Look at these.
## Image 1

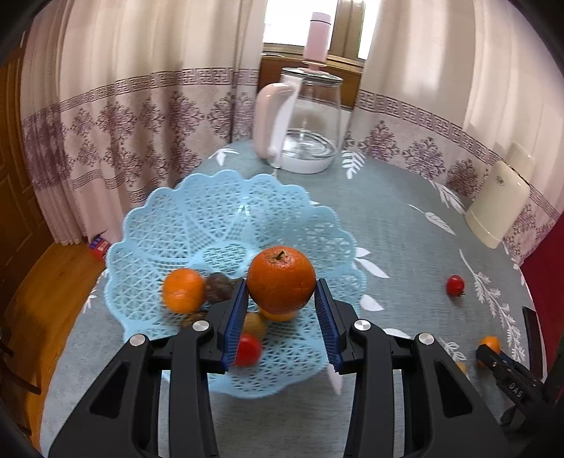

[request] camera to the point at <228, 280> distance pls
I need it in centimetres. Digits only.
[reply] 16.7
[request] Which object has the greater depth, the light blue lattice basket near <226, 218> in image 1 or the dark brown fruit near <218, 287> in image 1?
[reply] light blue lattice basket
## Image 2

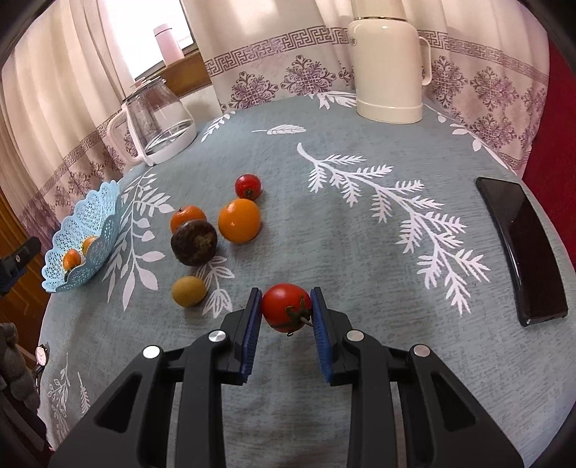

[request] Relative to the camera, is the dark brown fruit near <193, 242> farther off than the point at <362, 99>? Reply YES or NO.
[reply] NO
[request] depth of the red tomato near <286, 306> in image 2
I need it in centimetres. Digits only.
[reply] 10.8
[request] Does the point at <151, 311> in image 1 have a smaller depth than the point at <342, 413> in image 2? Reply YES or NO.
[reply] NO
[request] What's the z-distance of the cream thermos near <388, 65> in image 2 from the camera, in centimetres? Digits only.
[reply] 23.1
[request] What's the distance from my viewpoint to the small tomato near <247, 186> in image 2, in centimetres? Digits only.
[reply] 22.6
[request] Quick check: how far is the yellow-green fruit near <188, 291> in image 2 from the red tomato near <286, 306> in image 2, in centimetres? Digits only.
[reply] 9.1
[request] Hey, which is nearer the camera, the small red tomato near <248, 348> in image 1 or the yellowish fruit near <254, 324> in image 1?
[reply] small red tomato
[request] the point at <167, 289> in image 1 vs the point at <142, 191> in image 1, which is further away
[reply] point at <142, 191> in image 1
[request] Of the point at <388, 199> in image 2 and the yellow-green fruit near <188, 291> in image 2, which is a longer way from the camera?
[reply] point at <388, 199> in image 2
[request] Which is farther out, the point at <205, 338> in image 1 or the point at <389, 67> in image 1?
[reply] point at <389, 67> in image 1
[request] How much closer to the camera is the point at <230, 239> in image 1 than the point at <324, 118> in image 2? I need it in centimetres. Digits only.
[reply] 10.7
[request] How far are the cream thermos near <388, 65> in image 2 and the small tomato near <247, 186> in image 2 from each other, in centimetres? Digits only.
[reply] 28.2
